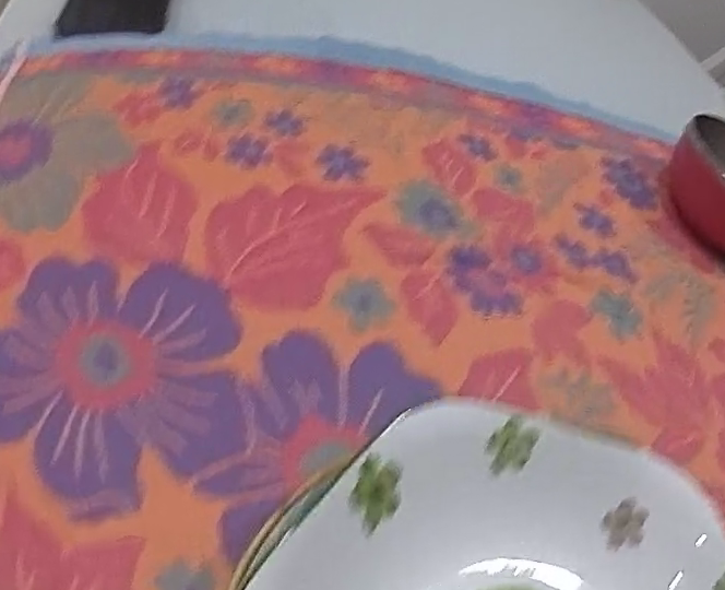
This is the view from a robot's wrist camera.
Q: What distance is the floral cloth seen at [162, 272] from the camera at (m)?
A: 0.277 metres or so.
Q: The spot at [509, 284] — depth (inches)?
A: Its depth is about 13.2 inches.
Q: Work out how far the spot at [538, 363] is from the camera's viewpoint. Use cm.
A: It's about 30.3 centimetres away.
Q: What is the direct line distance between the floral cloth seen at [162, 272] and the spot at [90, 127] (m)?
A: Looks like 0.116 metres.
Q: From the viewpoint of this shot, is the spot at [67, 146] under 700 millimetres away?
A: yes
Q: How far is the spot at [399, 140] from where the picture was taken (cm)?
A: Close to 39.1 centimetres.
